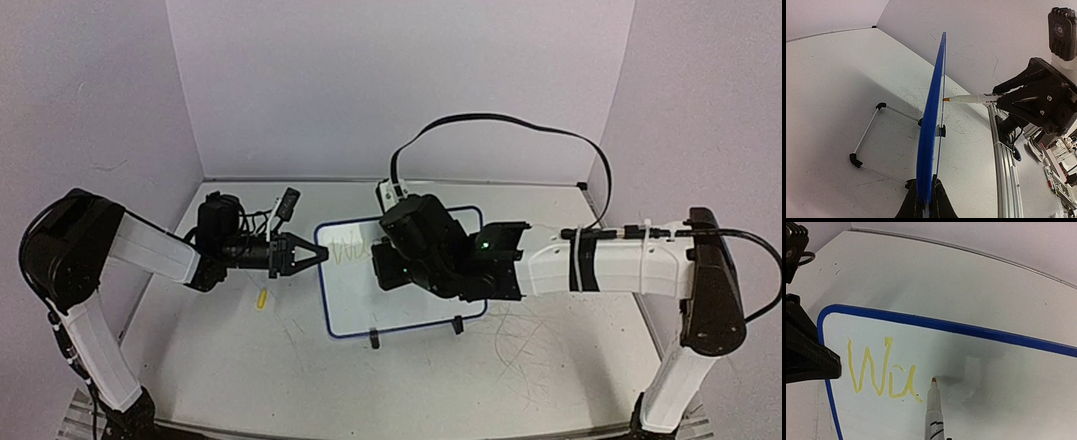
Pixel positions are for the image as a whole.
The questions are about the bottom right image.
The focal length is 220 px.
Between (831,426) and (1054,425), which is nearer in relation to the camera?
(1054,425)

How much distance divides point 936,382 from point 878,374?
4.6cm

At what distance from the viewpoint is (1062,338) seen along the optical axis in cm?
36.0

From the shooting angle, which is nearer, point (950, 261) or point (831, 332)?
point (831, 332)

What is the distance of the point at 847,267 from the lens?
0.50 metres

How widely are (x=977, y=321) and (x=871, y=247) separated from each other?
0.37m

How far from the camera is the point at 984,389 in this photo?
144 mm

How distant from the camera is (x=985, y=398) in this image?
146 millimetres

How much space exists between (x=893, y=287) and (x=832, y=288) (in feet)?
0.48

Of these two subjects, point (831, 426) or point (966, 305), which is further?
point (966, 305)

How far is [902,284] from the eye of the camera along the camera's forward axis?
45.6 cm

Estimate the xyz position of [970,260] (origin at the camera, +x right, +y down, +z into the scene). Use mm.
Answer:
(94, -171, 500)

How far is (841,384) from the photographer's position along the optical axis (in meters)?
0.17

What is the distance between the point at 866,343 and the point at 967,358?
0.241 feet

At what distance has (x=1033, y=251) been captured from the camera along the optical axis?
0.47 m

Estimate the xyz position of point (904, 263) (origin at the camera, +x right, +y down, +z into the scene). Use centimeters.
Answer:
(-6.4, -16.5, 50.3)

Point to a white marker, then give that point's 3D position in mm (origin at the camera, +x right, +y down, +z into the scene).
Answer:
[935,424], at (2, 47, 103)

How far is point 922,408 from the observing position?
16.3cm
